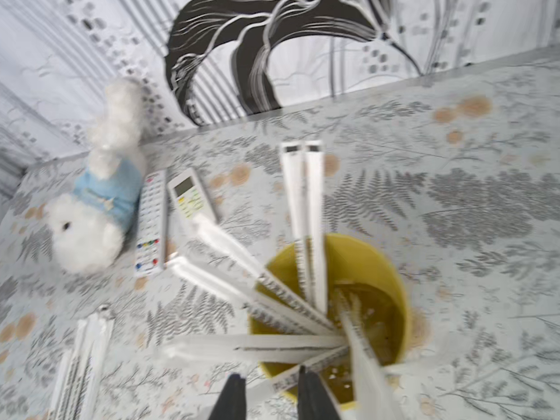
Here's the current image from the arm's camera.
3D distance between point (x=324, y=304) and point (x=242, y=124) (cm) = 39.2
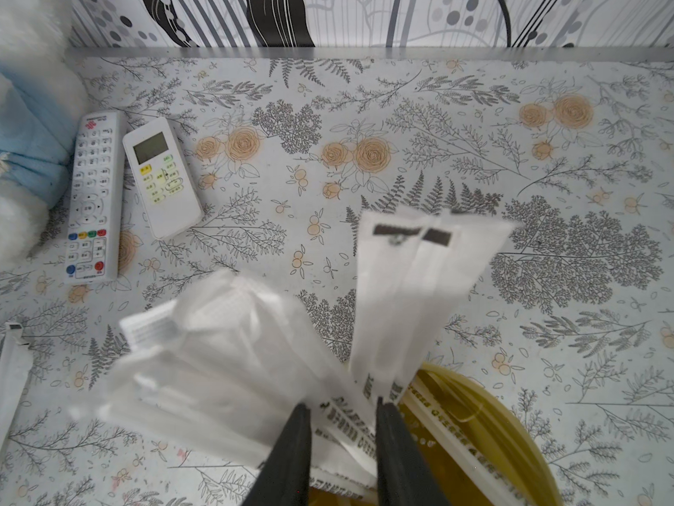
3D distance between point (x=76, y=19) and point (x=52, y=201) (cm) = 23.8
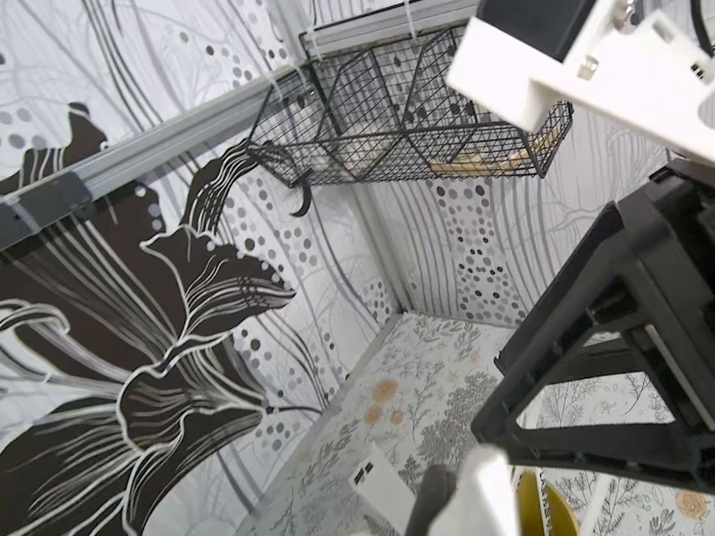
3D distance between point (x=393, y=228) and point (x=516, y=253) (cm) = 22.1
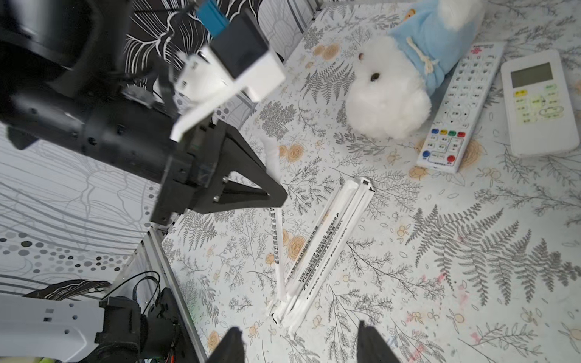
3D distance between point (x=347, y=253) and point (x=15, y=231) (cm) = 68.3
